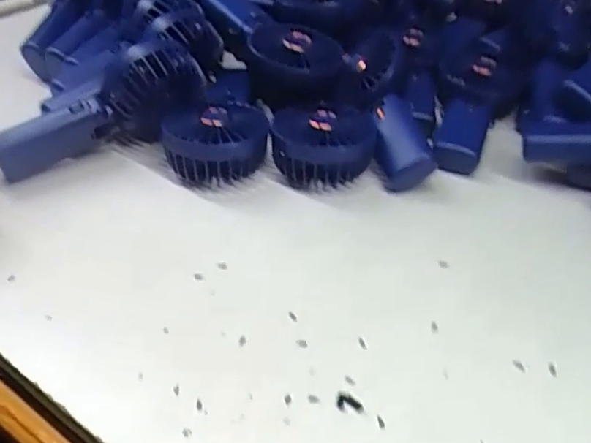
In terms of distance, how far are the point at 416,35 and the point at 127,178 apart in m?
0.361

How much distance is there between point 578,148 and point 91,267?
0.396 m

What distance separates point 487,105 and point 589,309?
0.233m

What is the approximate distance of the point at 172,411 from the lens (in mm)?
316

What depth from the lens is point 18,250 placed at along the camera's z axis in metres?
0.421

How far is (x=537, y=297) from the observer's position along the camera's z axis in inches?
15.71

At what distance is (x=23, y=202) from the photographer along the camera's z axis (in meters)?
0.460

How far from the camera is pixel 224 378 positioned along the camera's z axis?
1.101 feet

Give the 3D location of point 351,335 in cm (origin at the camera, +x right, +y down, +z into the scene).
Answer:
(3.5, 7.2, 36.3)

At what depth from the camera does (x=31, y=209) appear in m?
0.457

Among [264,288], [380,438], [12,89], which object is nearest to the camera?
[380,438]

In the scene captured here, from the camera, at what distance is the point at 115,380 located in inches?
12.86

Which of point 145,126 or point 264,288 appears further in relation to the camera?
point 145,126

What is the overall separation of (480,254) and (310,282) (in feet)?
0.430

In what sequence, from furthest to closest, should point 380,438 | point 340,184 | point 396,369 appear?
point 340,184 → point 396,369 → point 380,438

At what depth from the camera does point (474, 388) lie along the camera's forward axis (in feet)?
1.114

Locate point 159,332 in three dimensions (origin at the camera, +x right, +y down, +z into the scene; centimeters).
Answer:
(-8.4, 6.9, 36.1)

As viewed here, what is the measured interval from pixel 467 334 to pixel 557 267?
0.107 m

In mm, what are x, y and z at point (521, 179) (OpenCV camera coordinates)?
(200, -37, 515)

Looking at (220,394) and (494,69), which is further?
(494,69)

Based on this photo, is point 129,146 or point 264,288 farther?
point 129,146

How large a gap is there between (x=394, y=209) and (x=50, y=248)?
26.6 cm

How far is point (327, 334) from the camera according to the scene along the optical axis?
1.186 feet
